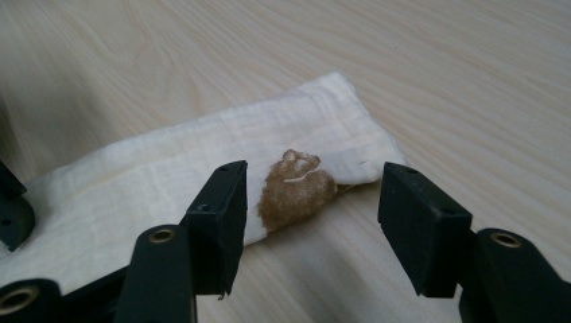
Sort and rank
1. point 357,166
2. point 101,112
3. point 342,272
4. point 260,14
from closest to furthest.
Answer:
1. point 342,272
2. point 357,166
3. point 101,112
4. point 260,14

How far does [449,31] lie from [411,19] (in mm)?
30

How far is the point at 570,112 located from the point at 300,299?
0.20 meters

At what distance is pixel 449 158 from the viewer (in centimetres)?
16.0

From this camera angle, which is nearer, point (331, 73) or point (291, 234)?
point (291, 234)

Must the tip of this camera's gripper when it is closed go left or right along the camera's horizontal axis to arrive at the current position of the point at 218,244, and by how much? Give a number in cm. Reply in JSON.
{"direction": "left", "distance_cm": 2.4}

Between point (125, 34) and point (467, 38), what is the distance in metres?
0.26

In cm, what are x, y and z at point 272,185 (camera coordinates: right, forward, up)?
(-0.6, 13.9, -1.1)

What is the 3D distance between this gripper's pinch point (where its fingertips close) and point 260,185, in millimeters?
38

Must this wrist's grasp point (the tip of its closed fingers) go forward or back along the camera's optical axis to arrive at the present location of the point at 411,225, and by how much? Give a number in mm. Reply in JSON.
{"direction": "back", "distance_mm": 33}

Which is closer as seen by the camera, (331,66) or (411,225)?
(411,225)

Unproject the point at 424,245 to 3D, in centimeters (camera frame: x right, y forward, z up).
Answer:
(3.5, 7.2, -2.1)

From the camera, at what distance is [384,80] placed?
193 mm

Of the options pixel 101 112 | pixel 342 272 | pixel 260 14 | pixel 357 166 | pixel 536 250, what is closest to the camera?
pixel 536 250

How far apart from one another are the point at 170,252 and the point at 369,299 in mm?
94

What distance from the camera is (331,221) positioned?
0.462 feet

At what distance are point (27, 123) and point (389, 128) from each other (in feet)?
0.72

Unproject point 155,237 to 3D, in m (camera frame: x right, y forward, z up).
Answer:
(-0.029, 0.066, -0.017)

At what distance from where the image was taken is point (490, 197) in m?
0.15

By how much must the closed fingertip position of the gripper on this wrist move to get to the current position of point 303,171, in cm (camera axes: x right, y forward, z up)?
(0.0, 3.0, 0.2)

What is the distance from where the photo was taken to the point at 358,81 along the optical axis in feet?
0.63

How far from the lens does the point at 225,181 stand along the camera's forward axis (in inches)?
3.26

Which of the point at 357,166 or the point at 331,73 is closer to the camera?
the point at 357,166

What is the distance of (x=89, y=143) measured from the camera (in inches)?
6.61

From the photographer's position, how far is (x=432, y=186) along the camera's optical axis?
8.1 centimetres

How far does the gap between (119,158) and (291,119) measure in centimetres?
9.3

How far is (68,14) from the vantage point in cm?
24.3
